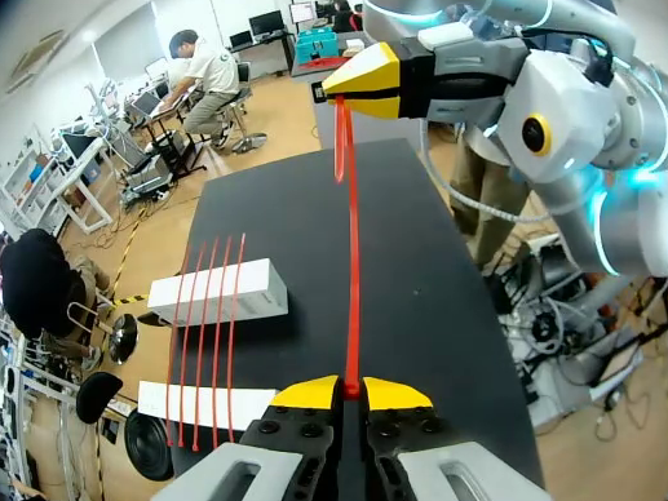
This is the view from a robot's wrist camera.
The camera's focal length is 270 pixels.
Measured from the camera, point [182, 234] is 1.926 m away.
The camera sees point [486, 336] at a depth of 0.430 m.
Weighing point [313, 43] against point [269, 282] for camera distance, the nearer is point [269, 282].
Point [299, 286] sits 0.560 m from the camera.
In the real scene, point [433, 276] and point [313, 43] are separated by 1.735 m, point to point.
